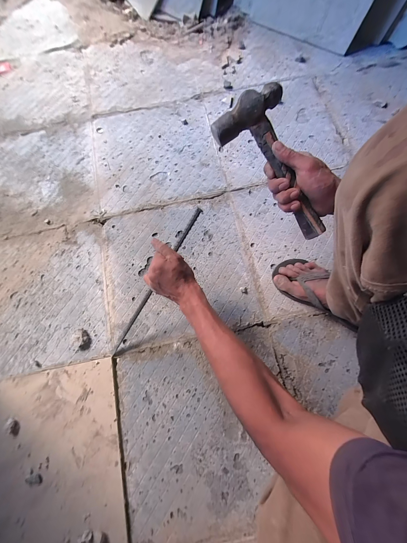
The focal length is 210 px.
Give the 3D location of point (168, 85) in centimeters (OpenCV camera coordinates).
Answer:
(-12.2, -65.6, 73.3)

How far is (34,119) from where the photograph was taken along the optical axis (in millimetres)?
713

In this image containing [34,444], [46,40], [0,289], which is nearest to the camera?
[34,444]

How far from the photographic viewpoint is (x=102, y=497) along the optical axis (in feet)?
1.405

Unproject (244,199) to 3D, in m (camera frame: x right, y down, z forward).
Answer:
(0.123, -0.216, 0.622)

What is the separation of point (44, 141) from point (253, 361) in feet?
3.005

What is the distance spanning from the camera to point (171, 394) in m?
0.489

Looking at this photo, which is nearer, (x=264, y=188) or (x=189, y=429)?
(x=189, y=429)

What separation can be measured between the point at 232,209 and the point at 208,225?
0.284 feet

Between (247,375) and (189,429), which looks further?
(189,429)

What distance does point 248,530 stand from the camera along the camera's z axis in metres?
0.417

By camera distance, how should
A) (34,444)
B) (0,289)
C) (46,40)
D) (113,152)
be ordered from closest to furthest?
(34,444) → (0,289) → (113,152) → (46,40)

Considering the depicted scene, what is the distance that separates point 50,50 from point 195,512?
150.5cm

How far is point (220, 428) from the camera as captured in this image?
46.8cm

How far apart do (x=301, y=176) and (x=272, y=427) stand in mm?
338

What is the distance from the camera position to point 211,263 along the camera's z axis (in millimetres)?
573

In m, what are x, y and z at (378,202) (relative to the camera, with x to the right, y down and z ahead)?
(0.135, -0.053, 0.160)

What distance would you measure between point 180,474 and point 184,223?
59.7 cm

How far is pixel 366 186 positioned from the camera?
0.166 metres

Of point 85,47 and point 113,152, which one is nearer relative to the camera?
point 113,152

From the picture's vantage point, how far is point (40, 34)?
0.812m

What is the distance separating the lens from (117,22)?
2.757 feet

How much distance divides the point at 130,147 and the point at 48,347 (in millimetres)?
634
